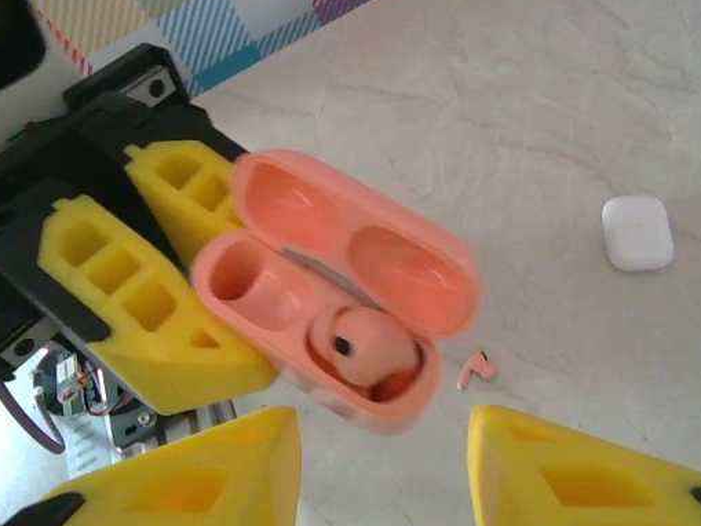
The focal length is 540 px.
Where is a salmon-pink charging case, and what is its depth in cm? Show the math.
Position in the image: (327, 248)
Edges: (228, 232), (436, 346)
Apparent size = sqrt((436 - 228)^2 + (346 - 232)^2) = 237 px
Real size ≈ 5.4 cm
Distance from the camera = focal length * real size / apparent size = 540 * 5.4 / 237 = 12.3 cm
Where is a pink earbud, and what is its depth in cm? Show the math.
Position in the image: (362, 342)
Edges: (334, 314), (394, 374)
Apparent size = sqrt((394 - 334)^2 + (374 - 314)^2) = 85 px
Real size ≈ 1.7 cm
Distance from the camera = focal length * real size / apparent size = 540 * 1.7 / 85 = 10.8 cm
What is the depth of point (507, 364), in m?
0.391
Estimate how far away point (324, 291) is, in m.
0.118
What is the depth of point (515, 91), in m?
0.512
